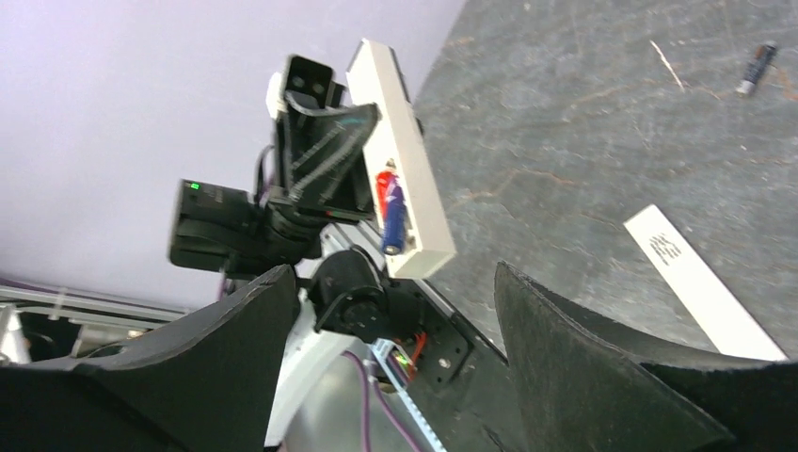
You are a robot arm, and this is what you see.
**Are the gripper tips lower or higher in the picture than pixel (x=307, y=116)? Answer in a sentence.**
The gripper tips are lower in the picture.

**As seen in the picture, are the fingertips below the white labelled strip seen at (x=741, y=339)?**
No.

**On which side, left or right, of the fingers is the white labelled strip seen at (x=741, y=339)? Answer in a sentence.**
For alignment with the white labelled strip seen at (x=741, y=339), the direction of travel is right.

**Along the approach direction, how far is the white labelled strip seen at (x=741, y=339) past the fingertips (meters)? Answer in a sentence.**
Measured along the approach axis, the fingertips are short of the white labelled strip seen at (x=741, y=339) by 0.031 metres.

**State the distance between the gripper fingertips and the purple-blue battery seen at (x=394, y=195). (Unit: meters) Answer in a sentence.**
Right now, the purple-blue battery seen at (x=394, y=195) is 0.057 metres from the gripper tips.

